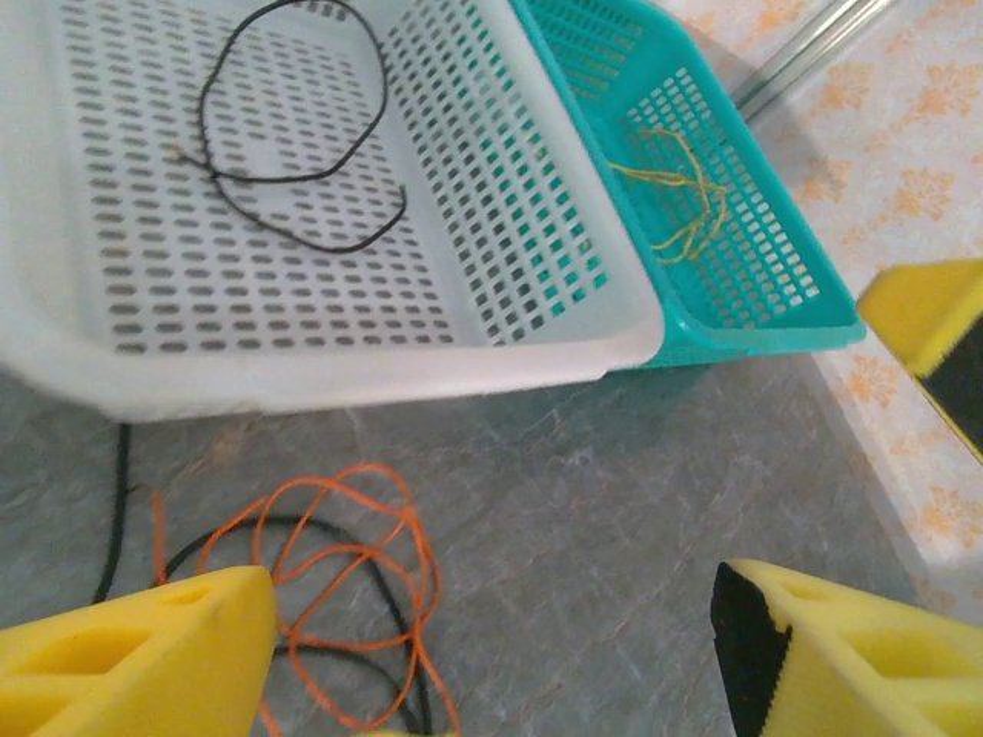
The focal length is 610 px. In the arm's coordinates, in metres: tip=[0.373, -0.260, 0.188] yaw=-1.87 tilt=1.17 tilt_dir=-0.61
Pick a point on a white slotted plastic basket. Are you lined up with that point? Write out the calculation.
White slotted plastic basket: pixel (151, 306)
Where the gripper would land, going straight down: (209, 701)
Offset right in the image ≈ -0.064 m
Offset up in the image ≈ 0.143 m
Image right, in the arm's axes = (cos(yaw), sin(yaw)) = (cos(-1.87), sin(-1.87)) = (-0.295, -0.956)
Image up, in the arm's axes = (-sin(yaw), cos(yaw)) = (0.956, -0.295)
Move = offset right × image right + offset up × image up = -0.064 × (-0.295, -0.956) + 0.143 × (0.956, -0.295) = (0.156, 0.019) m
Goal = tip + move = (0.373, -0.260) + (0.156, 0.019) = (0.529, -0.241) m
Distance to move = √(0.156² + 0.019²) = 0.157 m
Lined up (within 0.02 m)? 0.157 ≥ 0.02, so no
